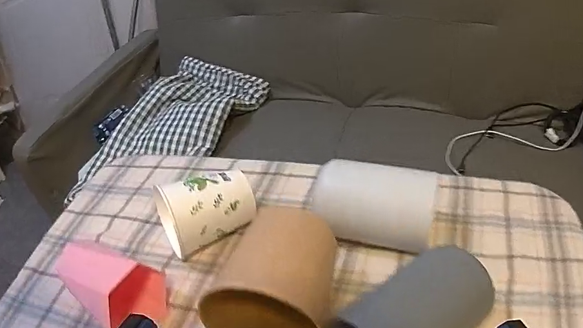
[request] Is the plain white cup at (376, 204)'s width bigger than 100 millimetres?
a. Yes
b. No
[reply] b
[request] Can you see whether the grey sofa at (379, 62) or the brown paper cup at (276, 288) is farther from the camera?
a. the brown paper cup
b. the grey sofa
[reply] b
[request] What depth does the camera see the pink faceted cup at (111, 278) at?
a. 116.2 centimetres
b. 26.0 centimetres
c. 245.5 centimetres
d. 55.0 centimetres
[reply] b
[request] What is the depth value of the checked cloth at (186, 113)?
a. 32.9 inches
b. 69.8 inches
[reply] a
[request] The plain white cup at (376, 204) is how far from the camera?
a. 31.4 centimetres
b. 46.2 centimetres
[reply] a
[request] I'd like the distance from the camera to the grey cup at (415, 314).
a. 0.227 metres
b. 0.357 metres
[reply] a
